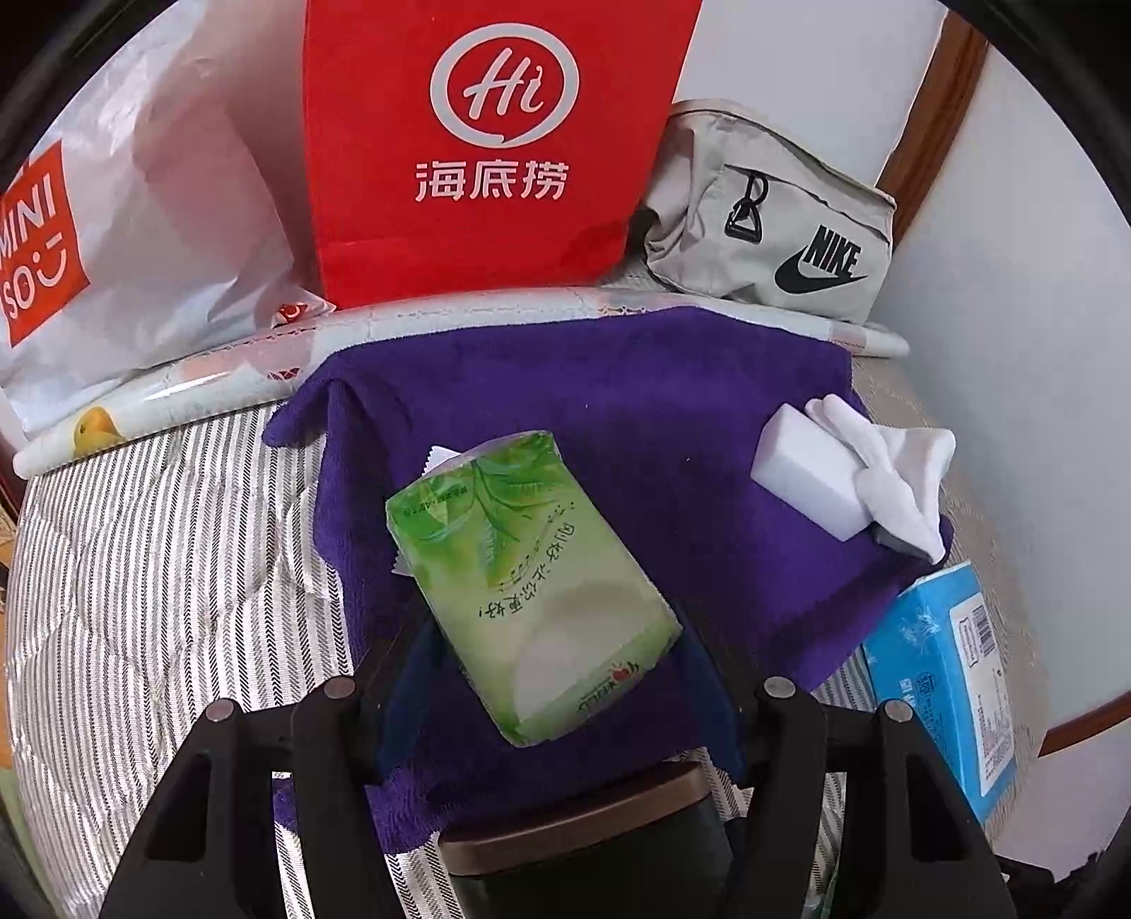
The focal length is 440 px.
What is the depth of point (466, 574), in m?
0.10
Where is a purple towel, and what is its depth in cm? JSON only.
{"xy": [637, 396], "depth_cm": 25.3}
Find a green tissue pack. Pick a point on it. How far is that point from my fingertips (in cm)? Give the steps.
Where the fingertips would meet: pixel (558, 604), depth ≈ 13.1 cm
Green tissue pack: pixel (524, 566), depth ≈ 10.5 cm
Ahead = object depth - fingertip depth = 10.5 - 13.1 = -2.6 cm
Right of the fingertips ≈ -0.8 cm
Down from the fingertips ≈ -1.6 cm
Total distance = √(ahead² + right² + down²) = √((-2.6)² + (-0.8)² + (-1.6)²) = 3.2 cm
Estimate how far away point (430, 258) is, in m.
0.25
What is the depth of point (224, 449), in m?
0.18
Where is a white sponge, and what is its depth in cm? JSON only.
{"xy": [806, 474], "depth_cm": 21.6}
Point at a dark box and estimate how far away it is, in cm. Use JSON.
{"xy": [587, 849], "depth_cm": 8.4}
